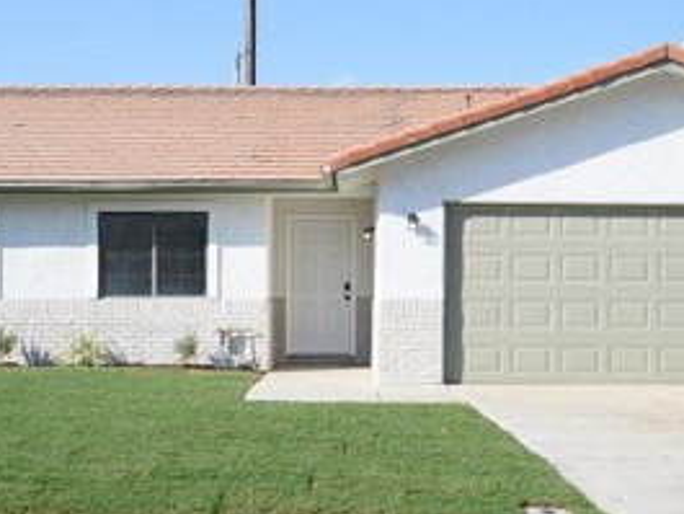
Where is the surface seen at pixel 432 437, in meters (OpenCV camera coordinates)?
(0.83, 1.67, 12.26)

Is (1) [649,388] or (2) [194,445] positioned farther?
(1) [649,388]

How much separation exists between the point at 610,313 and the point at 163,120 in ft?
29.9

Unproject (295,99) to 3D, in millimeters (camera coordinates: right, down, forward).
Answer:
(-855, -2879, 24390)

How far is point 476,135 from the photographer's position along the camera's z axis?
17.5 meters

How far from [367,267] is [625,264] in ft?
16.8

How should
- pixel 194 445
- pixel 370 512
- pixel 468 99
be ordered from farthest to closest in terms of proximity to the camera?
1. pixel 468 99
2. pixel 194 445
3. pixel 370 512

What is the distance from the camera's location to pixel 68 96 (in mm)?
24407

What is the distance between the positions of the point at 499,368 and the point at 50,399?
6.06m

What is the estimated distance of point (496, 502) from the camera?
31.3 feet

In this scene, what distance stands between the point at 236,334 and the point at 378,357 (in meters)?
3.29

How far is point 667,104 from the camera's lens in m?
17.6

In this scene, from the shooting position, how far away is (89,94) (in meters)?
24.5

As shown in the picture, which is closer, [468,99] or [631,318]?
[631,318]

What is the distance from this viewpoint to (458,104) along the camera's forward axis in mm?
24051

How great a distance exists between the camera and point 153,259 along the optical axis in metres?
20.5

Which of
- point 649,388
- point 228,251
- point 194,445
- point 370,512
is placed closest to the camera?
point 370,512

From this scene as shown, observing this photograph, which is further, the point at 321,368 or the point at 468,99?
the point at 468,99

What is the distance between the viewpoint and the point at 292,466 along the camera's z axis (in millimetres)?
10653

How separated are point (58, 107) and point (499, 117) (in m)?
9.60

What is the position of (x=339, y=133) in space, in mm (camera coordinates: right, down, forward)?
(-48, -2076, 22358)

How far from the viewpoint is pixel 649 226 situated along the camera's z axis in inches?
694

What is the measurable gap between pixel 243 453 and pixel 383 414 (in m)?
2.86
